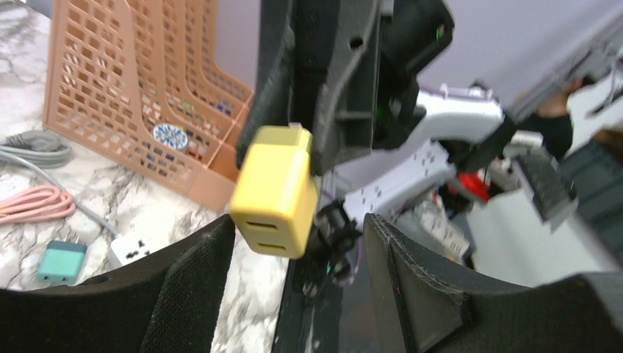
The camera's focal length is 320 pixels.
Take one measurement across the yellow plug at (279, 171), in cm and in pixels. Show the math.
Physical size ~ 5.5 cm
Endpoints: (263, 253), (289, 127)
Apparent size = sqrt((289 - 263)**2 + (253 - 127)**2) = 129 px
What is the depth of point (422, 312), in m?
0.075
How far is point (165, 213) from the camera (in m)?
0.541
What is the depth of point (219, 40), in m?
0.730
